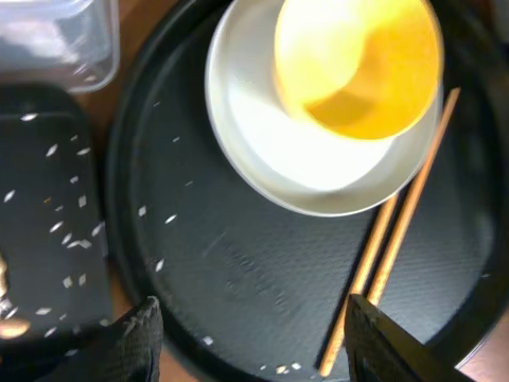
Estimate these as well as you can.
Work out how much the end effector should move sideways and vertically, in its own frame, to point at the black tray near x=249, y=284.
Left 0.004m / down 0.110m.
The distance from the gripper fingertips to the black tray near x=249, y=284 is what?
0.175m.
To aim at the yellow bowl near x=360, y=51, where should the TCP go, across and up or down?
Right 0.084m / up 0.052m.
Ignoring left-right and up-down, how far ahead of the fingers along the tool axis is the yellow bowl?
0.228m.
